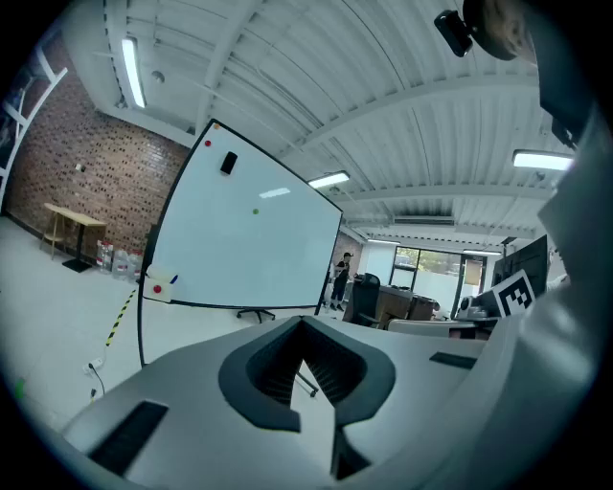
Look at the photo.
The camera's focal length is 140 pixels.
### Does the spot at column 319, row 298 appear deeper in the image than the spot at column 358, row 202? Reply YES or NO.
NO

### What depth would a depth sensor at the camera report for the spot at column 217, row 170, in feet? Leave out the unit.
2.0

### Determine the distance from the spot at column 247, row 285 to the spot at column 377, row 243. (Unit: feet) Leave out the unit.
19.1

